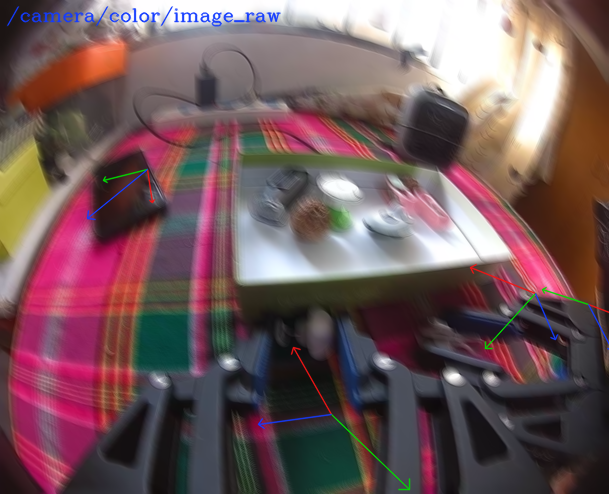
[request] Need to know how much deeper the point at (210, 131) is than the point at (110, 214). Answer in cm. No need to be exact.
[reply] around 17 centimetres
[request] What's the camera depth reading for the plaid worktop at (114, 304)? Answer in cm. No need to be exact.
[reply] around 12 centimetres
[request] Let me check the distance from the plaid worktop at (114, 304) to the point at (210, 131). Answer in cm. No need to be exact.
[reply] around 32 centimetres
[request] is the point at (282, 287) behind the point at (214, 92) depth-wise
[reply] nope
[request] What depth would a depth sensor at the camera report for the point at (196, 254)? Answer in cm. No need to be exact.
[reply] around 16 centimetres
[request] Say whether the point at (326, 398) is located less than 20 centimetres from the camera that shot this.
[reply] yep
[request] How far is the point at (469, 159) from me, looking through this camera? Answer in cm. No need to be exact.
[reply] around 62 centimetres
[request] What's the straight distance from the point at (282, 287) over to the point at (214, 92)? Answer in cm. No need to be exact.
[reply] around 41 centimetres
